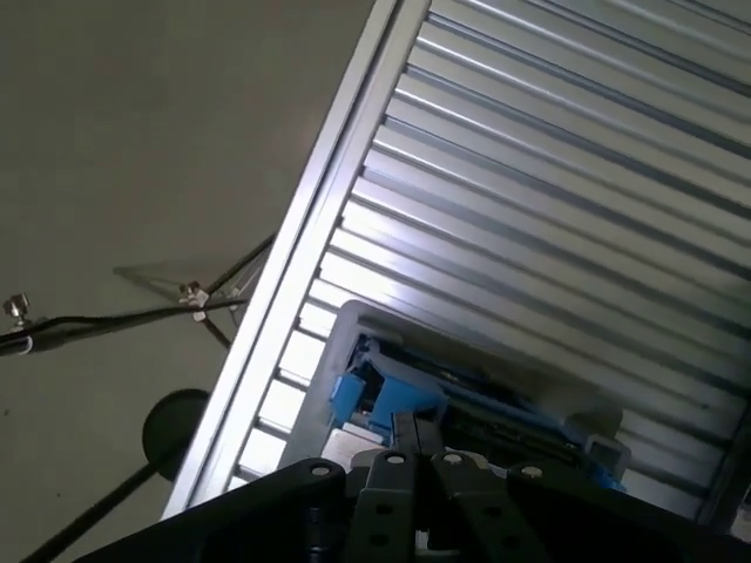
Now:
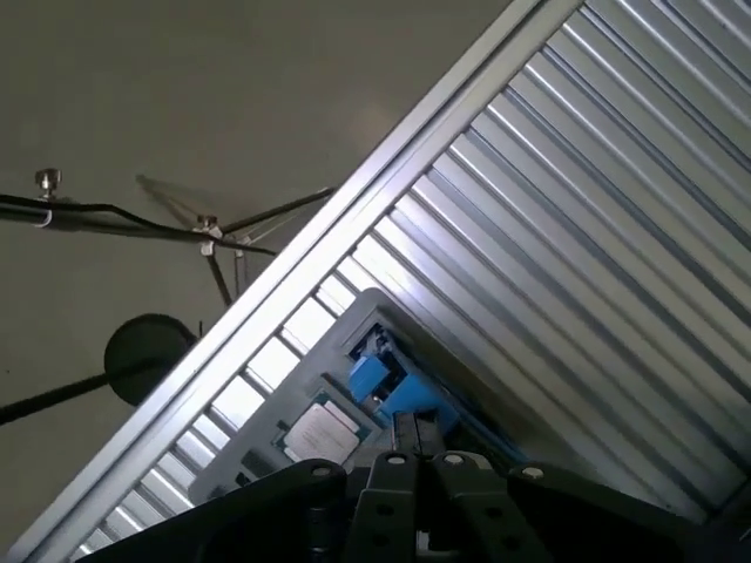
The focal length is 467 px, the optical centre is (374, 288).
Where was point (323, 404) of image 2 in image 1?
[341, 427]
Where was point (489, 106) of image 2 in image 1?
[397, 89]
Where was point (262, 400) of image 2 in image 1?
[284, 443]
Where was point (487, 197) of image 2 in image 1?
[428, 176]
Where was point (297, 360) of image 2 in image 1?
[303, 394]
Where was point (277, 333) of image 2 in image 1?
[276, 375]
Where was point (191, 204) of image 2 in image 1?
[171, 277]
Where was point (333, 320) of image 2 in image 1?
[323, 344]
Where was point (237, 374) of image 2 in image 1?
[253, 427]
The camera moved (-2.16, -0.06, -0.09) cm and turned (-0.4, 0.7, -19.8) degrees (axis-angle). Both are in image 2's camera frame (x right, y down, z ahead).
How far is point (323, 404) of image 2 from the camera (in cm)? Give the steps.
Match in image 1: (341, 427)
Lens distortion: small
Corrected for the turn = (341, 427) rotated by (0.4, -0.7, 19.8) degrees = (291, 403)
Disparity in x = 291 - 323 = -32 px
Pixels from centre = 291 - 374 = -83 px
Depth = (focal length * move right - pixels from centre * move ahead) / disparity = (467 * (-2.16) - (-83) * (-0.09)) / (-32) = (-1008.72 - 7.47) / (-32) = -1016.19 / (-32) = 31.8 cm
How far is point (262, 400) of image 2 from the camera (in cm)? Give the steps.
Match in image 1: (284, 443)
Lens distortion: small
Corrected for the turn = (284, 443) rotated by (0.4, -0.7, 19.8) degrees = (232, 399)
Disparity in x = 232 - 262 = -30 px
Pixels from centre = 232 - 374 = -142 px
Depth = (focal length * move right - pixels from centre * move ahead) / disparity = (467 * (-2.16) - (-142) * (-0.09)) / (-30) = (-1008.72 - 12.78) / (-30) = -1021.5 / (-30) = 34.0 cm
